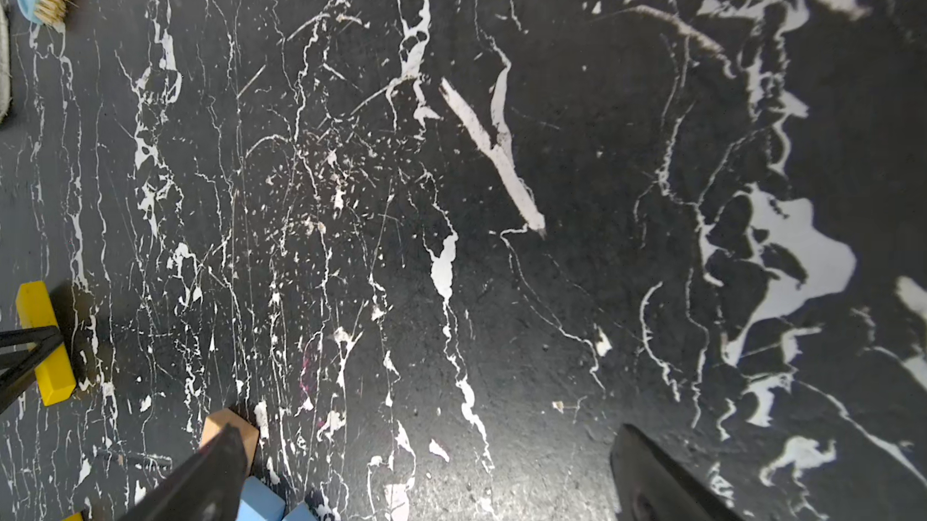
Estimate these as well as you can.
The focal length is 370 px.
**Question:** What is the remaining forward travel for the fingers to reach the light blue block at 260,515?
**Answer:** 2.0 inches

**Question:** Is the light blue block at 260,515 within 2 inches of the gripper's line of approach?
**Answer:** no

**Question:** Sideways adjustment for the yellow block at 53,372?
**Answer:** 11.4 inches to the left

**Question:** Along the approach direction, how far must the gripper still advance to reach the yellow block at 53,372?
**Answer:** 5.7 inches

